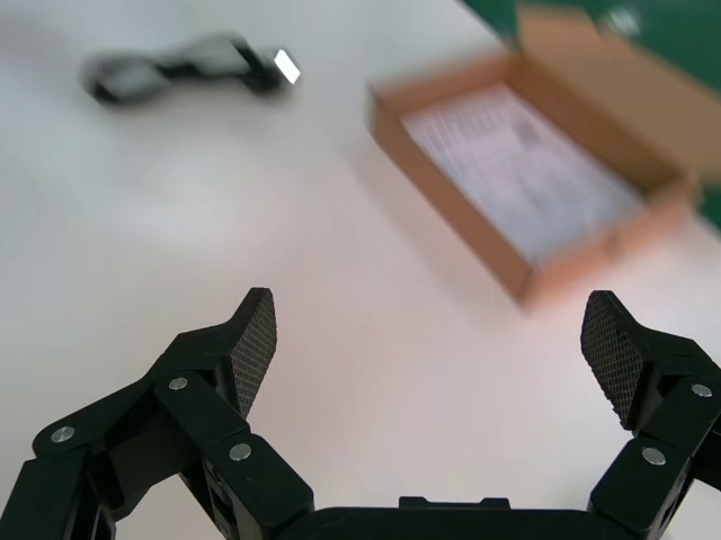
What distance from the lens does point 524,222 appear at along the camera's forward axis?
40.6cm

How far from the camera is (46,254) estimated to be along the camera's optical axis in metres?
0.388

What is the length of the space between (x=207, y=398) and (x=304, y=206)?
0.339m

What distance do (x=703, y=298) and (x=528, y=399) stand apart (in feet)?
0.593

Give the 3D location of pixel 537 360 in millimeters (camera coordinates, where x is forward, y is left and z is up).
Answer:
(343, -128, -65)

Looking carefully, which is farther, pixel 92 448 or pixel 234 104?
pixel 234 104

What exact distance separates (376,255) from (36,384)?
24.2cm

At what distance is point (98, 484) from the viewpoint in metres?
0.090

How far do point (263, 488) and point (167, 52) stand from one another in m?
0.599

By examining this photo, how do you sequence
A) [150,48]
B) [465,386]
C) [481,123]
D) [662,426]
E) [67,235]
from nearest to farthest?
[662,426] < [465,386] < [67,235] < [481,123] < [150,48]

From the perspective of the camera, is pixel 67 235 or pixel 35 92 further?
pixel 35 92

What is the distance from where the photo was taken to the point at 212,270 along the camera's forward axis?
1.252 ft

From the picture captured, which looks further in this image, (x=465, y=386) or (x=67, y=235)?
(x=67, y=235)

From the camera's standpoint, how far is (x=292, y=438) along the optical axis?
1.010 ft

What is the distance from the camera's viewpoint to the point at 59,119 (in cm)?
48.6

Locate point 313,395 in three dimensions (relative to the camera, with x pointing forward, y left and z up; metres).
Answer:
(0.325, 0.030, -0.083)

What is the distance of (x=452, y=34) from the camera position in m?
0.612

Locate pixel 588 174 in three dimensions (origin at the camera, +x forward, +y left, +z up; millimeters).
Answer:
(437, -211, 88)

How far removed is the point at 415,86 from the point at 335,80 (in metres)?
0.117

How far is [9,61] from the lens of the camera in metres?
0.543

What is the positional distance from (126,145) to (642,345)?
47.1cm

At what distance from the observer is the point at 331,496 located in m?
0.289

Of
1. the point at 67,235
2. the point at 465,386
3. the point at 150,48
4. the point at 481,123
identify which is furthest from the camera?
the point at 150,48
